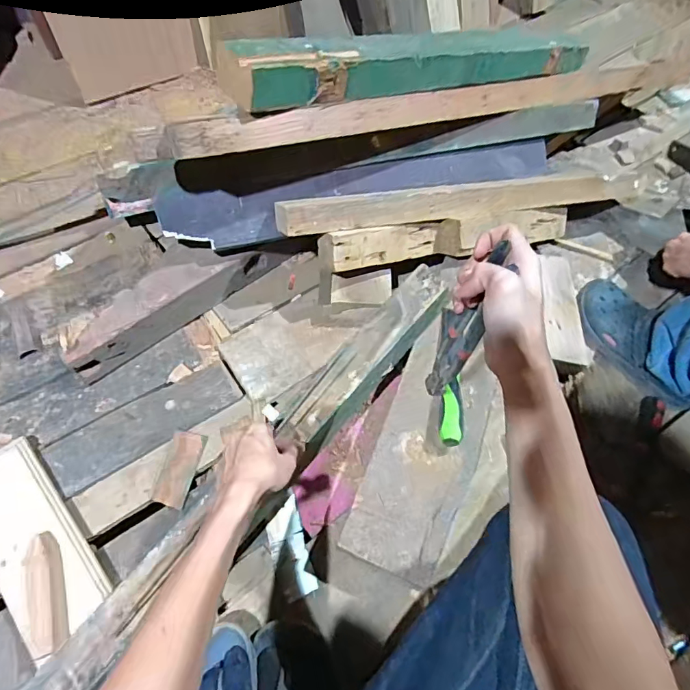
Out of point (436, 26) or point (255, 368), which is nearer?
point (255, 368)

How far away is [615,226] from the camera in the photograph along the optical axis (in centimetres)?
105.0

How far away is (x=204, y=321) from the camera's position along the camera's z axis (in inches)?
34.99

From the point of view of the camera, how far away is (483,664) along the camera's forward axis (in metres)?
0.39

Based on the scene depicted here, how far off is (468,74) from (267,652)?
1016 mm

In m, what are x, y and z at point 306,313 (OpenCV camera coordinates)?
(-0.076, -0.061, 0.902)

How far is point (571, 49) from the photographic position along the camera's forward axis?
1.07 meters

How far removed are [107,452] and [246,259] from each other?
41.7 cm

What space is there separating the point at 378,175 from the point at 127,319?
0.53 meters

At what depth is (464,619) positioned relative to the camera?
422mm

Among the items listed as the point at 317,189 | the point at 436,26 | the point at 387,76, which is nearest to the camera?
the point at 387,76

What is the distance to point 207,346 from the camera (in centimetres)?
86.6

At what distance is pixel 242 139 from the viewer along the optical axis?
0.65 meters

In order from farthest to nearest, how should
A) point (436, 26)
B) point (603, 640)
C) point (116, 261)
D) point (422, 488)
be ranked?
point (436, 26) → point (116, 261) → point (422, 488) → point (603, 640)

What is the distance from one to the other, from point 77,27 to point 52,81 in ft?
0.69

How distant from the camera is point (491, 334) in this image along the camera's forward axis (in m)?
0.37

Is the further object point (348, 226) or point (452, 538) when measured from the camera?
point (348, 226)

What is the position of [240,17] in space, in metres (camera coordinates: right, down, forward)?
(-0.262, -0.823, 1.155)

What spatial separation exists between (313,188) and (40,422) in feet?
2.04

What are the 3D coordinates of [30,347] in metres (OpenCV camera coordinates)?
(-0.570, 0.004, 0.833)

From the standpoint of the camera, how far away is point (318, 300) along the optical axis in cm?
91.1

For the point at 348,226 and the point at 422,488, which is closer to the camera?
the point at 422,488

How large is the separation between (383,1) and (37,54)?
100.3cm
